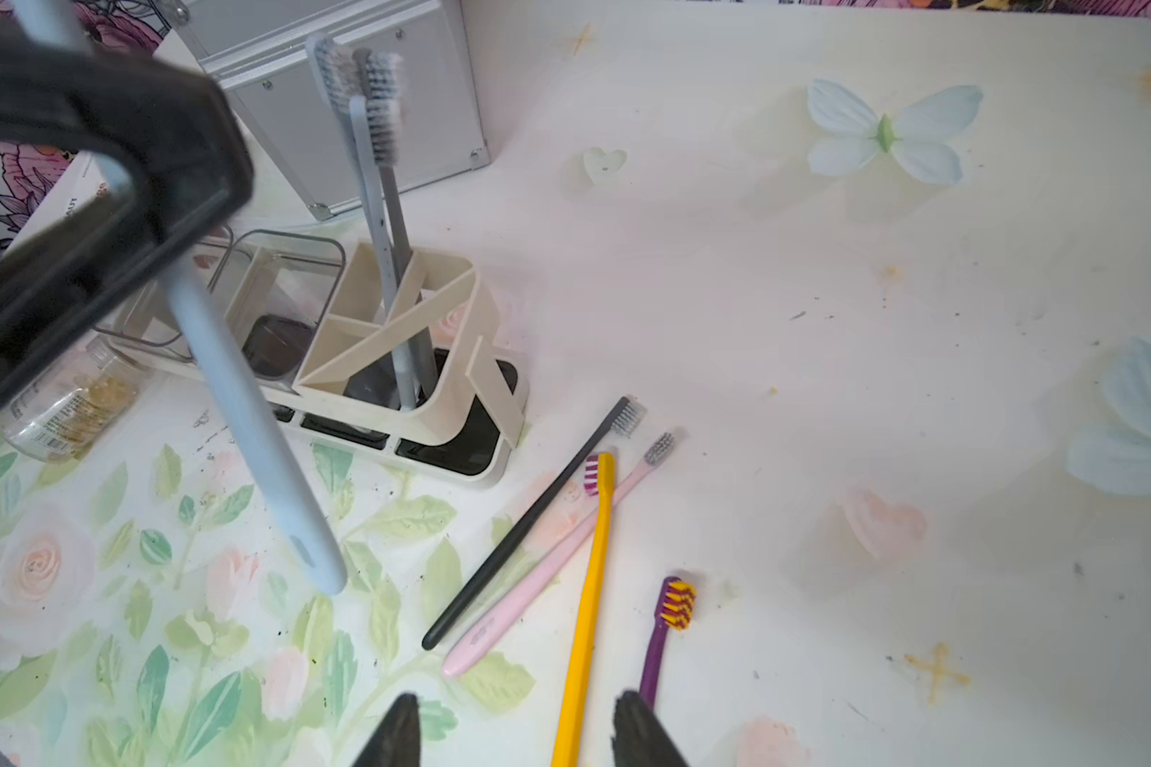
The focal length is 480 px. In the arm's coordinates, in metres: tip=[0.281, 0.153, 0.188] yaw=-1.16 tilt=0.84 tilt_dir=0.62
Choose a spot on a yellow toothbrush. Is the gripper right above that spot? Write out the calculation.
Yellow toothbrush: pixel (581, 652)
Going straight down, the gripper lands at: (591, 661)
Gap right in the image ≈ -0.005 m
Gap up in the image ≈ 0.003 m
Image right, in the arm's axes = (cos(yaw), sin(yaw)) = (cos(-1.16), sin(-1.16)) = (0.399, -0.917)
Image up, in the arm's axes = (-sin(yaw), cos(yaw)) = (0.917, 0.399)
Move = gap right · image right + gap up · image up = -0.005 · (0.399, -0.917) + 0.003 · (0.917, 0.399) = (0.001, 0.006) m
New position = tip + move = (0.281, 0.153) + (0.001, 0.006) = (0.282, 0.159) m
Distance to move = √(0.001² + 0.006²) = 0.006 m
Lined up (within 0.02 m)? 0.006 < 0.02, so yes
